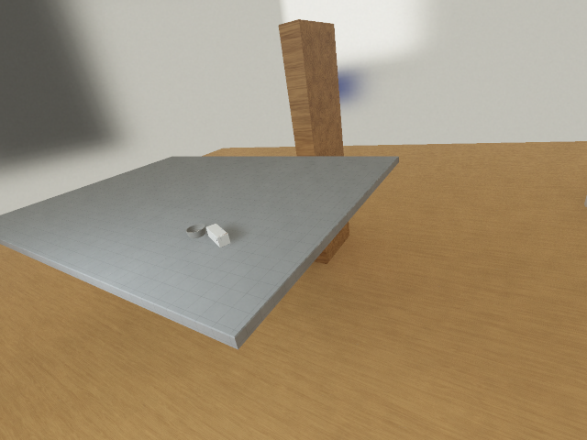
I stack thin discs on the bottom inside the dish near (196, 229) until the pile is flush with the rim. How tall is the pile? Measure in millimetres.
Approx. 16 mm.
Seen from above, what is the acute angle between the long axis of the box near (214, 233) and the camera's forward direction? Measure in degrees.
Approx. 30°.
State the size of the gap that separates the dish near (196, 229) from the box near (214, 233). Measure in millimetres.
Approx. 18 mm.
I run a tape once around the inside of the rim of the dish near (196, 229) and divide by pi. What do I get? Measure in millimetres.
Approx. 52 mm.
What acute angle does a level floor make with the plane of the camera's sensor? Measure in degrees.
Approx. 65°.
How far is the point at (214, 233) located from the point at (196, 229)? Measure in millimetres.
Approx. 125 mm.
